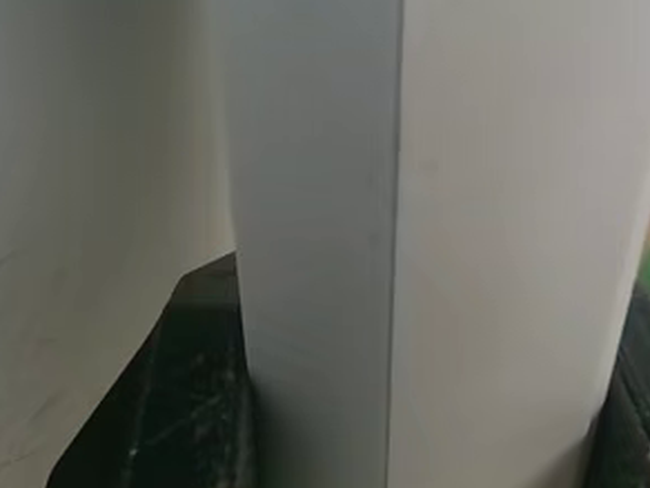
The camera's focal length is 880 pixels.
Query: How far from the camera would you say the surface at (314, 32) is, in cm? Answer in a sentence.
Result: From where the picture was taken, the surface at (314, 32) is about 5.2 cm away.
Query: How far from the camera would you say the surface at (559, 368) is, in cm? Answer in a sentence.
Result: From where the picture was taken, the surface at (559, 368) is about 6.3 cm away.
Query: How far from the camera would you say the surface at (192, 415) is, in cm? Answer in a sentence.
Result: From where the picture was taken, the surface at (192, 415) is about 6.5 cm away.
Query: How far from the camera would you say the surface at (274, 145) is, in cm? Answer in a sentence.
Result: From where the picture was taken, the surface at (274, 145) is about 5.6 cm away.
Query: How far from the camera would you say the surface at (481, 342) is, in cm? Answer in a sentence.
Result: From where the picture was taken, the surface at (481, 342) is about 6.1 cm away.
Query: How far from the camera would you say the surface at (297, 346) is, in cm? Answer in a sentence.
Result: From where the picture was taken, the surface at (297, 346) is about 6.4 cm away.
